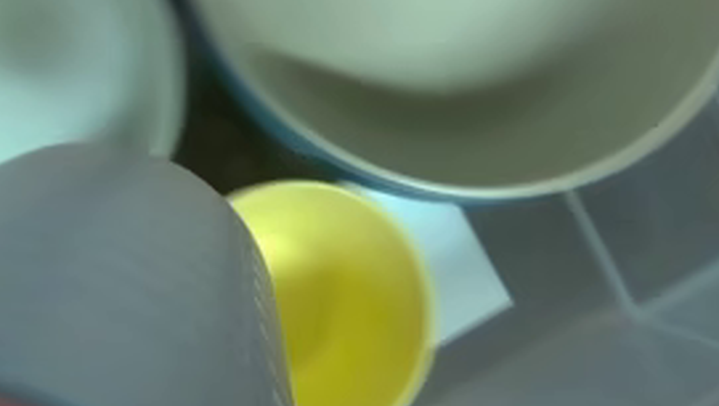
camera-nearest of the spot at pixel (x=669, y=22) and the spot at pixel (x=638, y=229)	the spot at pixel (x=669, y=22)
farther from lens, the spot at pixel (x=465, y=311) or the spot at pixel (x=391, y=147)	the spot at pixel (x=465, y=311)
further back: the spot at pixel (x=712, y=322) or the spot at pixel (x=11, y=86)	the spot at pixel (x=712, y=322)
